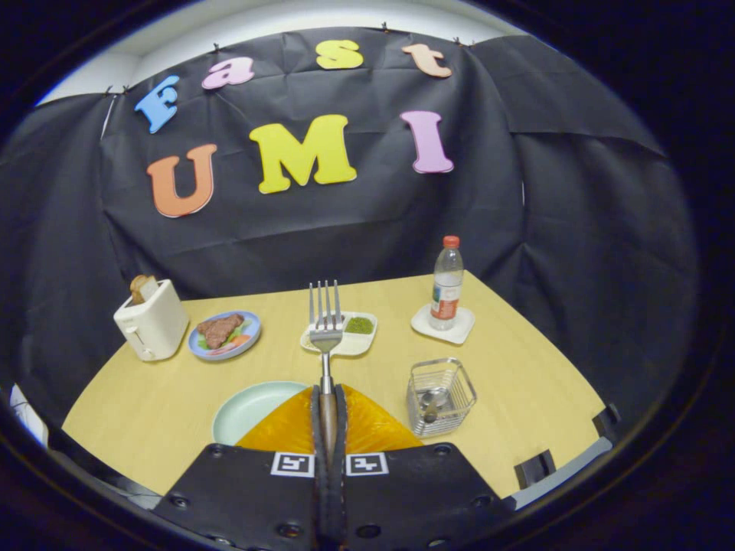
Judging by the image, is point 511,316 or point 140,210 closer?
point 511,316

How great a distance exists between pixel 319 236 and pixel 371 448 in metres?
0.840

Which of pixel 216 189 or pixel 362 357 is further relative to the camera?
pixel 216 189

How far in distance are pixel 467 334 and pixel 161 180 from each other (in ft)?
3.748

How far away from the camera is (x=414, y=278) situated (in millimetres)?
801

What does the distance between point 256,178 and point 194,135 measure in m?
0.359

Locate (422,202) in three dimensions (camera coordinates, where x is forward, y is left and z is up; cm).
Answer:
(87.7, -21.2, 31.3)

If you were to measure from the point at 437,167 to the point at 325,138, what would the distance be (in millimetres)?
428

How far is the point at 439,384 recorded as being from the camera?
35.0 cm

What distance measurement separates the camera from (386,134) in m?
0.761

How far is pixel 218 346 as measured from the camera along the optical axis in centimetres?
47.2

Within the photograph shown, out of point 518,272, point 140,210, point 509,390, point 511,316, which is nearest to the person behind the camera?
point 509,390

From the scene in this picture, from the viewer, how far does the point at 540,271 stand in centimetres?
85.1

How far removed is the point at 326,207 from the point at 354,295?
0.377m

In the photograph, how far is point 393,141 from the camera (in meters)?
0.771

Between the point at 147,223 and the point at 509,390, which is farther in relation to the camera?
the point at 147,223

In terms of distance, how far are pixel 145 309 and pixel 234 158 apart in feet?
2.174

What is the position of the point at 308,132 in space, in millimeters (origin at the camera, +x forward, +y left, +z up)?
(717, 187, 591)

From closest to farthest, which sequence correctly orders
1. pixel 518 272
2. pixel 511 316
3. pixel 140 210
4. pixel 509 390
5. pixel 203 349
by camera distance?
1. pixel 509 390
2. pixel 203 349
3. pixel 511 316
4. pixel 140 210
5. pixel 518 272

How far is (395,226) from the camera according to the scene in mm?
898

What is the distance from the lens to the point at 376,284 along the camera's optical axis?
30.76 inches

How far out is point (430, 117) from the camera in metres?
0.735

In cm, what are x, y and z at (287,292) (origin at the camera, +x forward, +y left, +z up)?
(77.1, 25.8, -6.4)
